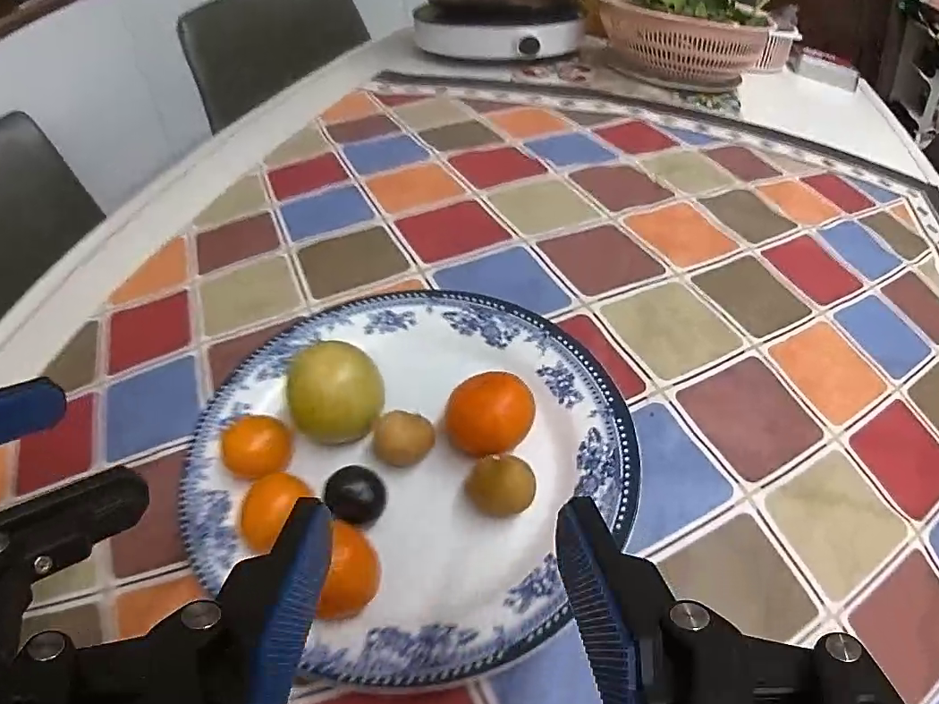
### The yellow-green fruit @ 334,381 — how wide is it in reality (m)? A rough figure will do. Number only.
0.05

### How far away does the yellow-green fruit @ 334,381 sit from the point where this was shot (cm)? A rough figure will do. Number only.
25

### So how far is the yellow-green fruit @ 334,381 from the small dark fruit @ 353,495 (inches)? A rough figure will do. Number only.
2

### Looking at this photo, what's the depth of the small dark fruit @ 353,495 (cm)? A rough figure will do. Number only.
23

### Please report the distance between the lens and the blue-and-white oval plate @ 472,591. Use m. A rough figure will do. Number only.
0.21

